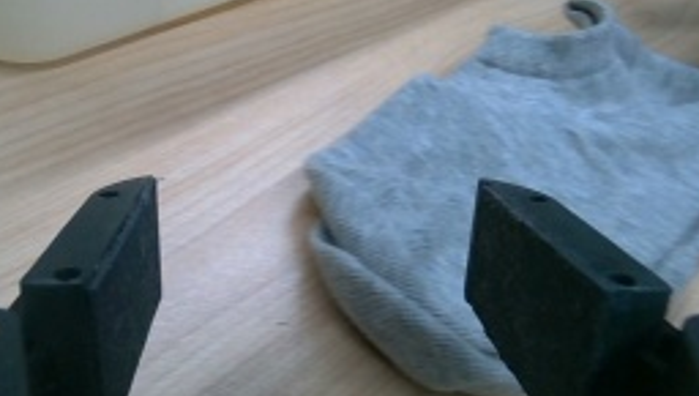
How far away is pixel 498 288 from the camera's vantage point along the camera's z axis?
0.314ft

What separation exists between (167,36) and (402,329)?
12.7 cm

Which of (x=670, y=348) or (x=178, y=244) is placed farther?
(x=178, y=244)

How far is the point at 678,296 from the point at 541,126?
58 millimetres

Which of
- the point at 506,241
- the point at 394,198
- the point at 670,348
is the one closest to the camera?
the point at 670,348

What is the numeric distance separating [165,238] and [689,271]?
137mm

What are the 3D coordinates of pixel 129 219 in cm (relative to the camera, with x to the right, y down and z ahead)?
(-3.2, 0.3, 8.2)

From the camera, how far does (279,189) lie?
0.16m

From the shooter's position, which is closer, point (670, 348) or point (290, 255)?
point (670, 348)

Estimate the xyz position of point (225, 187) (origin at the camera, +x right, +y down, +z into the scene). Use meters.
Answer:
(-0.033, -0.003, 0.155)

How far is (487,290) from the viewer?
0.324 feet

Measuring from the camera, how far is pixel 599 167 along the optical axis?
0.18m

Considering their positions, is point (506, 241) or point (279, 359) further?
point (279, 359)

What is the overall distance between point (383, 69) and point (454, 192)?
62 millimetres

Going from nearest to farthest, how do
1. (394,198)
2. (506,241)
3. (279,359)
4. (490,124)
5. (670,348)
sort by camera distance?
(670,348), (506,241), (279,359), (394,198), (490,124)

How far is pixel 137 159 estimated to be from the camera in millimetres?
154

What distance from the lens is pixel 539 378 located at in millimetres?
85

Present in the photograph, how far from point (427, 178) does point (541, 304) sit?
0.08 m

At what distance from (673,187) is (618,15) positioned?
0.11 meters

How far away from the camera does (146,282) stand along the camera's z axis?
0.09 meters

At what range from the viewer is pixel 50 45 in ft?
0.52

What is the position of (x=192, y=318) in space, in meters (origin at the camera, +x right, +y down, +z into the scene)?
(-0.035, 0.027, 0.130)

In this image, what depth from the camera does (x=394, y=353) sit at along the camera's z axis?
124 mm
